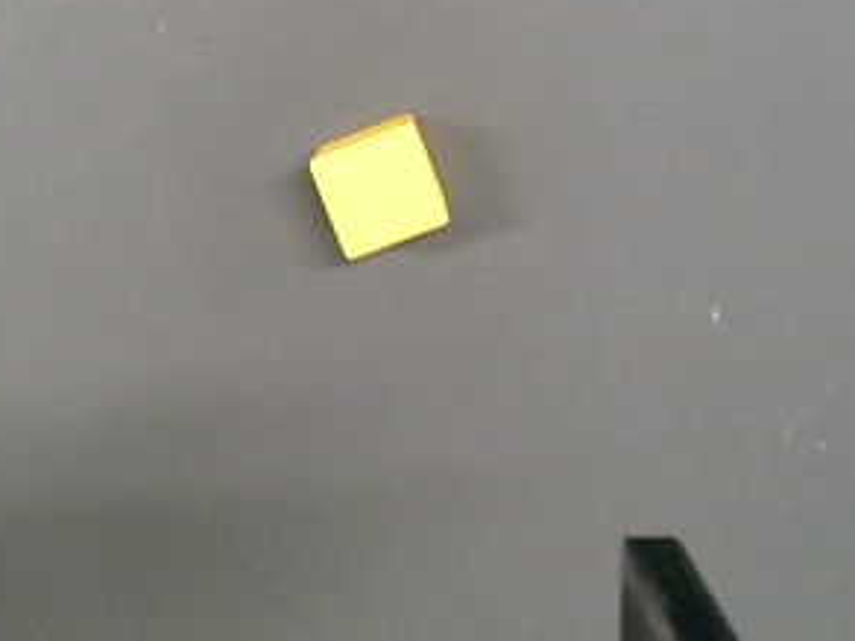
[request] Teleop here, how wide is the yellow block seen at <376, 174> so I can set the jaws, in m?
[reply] Looks like 0.052 metres.
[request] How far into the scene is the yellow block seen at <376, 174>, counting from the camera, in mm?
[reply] The camera is 517 millimetres from the yellow block seen at <376, 174>.
